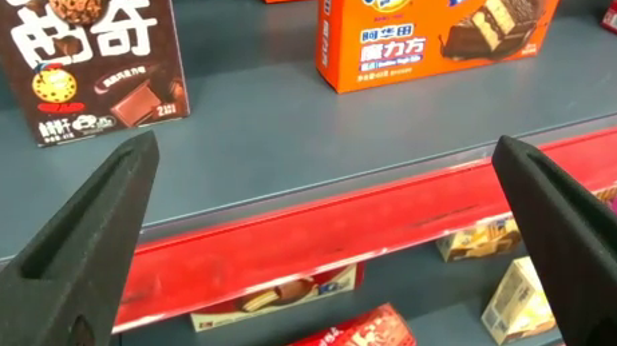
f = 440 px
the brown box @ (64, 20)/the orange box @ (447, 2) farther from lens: the orange box
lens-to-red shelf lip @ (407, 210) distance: 25.4 cm
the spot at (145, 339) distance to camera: 62.2 cm
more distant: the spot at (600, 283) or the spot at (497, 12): the spot at (497, 12)
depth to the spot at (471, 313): 66.8 cm
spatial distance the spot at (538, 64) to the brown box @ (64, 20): 34.3 cm
